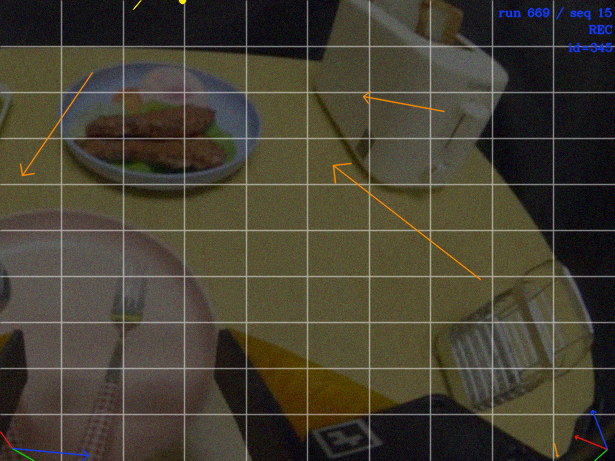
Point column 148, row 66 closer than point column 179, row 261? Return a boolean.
false
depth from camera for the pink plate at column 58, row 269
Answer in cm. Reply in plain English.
It's roughly 24.2 centimetres from the lens.
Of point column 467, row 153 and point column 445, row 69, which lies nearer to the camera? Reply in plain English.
Point column 445, row 69.
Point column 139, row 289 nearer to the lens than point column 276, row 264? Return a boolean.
true
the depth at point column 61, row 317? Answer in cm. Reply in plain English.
22.2 centimetres or so.
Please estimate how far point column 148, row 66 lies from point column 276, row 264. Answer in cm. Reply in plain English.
roughly 30.9 centimetres
